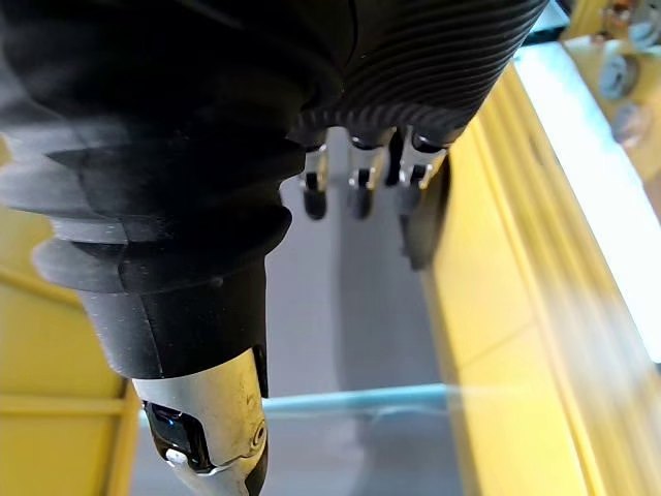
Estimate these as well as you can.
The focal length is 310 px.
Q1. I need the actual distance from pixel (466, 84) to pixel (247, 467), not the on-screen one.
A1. 129 mm

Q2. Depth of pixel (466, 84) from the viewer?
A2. 81 mm

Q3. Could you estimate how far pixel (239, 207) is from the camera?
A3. 65 mm

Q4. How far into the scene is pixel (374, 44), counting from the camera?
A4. 67 mm

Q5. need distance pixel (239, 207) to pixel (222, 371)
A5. 48 mm

